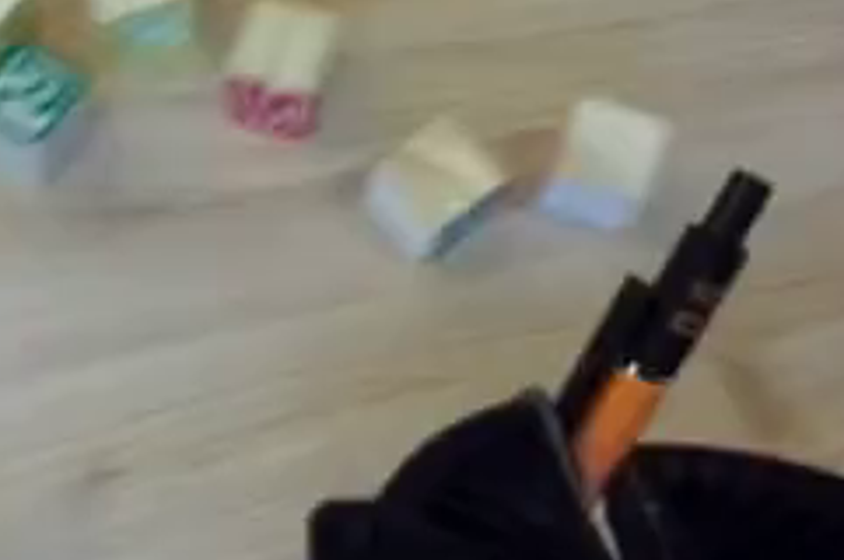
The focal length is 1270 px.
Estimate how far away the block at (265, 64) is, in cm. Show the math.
True size: about 3.1 cm
Endpoints: (231, 57), (324, 78)
Apparent size = sqrt((324 - 231)^2 + (78 - 57)^2) = 95 px
Distance from the camera = focal length * true size / apparent size = 1270 * 3.1 / 95 = 41.4 cm
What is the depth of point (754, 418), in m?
0.417
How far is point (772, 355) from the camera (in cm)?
42.4
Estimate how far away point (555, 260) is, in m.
0.430
